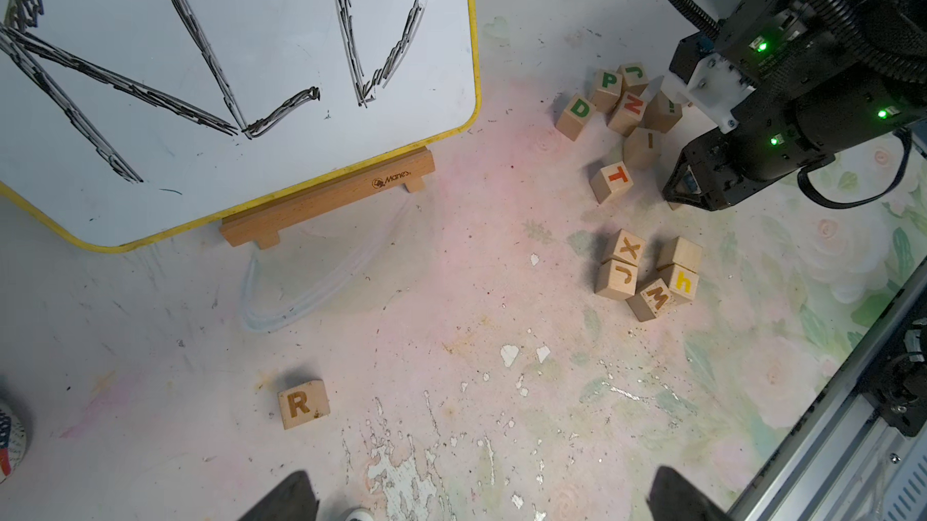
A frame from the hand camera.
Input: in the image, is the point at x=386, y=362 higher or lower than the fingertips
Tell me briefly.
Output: The point at x=386, y=362 is higher in the image.
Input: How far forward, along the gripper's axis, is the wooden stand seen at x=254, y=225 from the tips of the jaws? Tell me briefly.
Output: 22.0 centimeters.
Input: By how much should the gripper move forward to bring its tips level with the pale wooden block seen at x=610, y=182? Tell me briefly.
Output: Around 31.1 centimeters to go.
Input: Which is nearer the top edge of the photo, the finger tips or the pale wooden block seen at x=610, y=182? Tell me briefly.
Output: The pale wooden block seen at x=610, y=182 is closer to the top edge than the finger tips.
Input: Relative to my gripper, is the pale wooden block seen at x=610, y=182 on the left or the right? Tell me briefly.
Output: I'd say right.
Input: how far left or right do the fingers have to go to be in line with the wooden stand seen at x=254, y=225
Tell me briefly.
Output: Close to 19.3 centimeters left.
